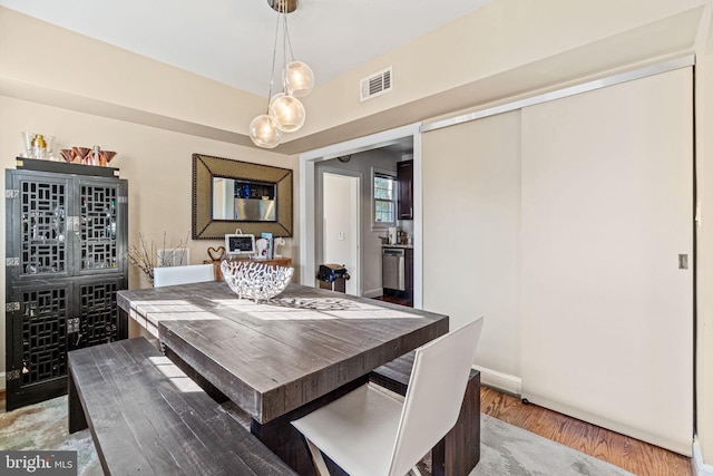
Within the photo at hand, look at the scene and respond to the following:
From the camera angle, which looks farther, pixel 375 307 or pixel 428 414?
pixel 375 307

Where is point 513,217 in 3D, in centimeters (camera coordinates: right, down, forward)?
(116, -15, 240)

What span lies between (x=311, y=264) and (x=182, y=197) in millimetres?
1754

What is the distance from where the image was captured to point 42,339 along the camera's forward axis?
2326 millimetres

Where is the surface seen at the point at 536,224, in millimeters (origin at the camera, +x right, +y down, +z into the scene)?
(1244, -92, 2242)

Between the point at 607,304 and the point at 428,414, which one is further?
the point at 607,304

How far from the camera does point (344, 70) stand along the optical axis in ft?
9.82

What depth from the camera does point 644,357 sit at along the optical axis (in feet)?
6.11

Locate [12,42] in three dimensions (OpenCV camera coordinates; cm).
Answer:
(-227, -129, 214)

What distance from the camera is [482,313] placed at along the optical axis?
8.48 ft

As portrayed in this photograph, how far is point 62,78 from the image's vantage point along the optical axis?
2338 mm

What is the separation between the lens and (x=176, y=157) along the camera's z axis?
3.29m

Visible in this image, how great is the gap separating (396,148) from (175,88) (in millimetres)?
3425

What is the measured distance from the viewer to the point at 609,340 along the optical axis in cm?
197

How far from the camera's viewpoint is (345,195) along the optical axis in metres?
5.31

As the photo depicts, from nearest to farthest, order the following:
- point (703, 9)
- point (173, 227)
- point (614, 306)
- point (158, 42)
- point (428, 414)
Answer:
point (428, 414) < point (703, 9) < point (614, 306) < point (158, 42) < point (173, 227)

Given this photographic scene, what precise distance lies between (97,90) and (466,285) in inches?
129

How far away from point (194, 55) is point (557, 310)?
3398mm

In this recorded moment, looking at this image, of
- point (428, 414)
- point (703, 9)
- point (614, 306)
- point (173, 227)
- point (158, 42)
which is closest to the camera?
point (428, 414)

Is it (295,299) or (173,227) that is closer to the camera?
(295,299)

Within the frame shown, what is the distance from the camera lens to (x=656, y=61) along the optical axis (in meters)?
1.85

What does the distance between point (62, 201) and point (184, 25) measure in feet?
5.09

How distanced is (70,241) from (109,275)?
363 millimetres
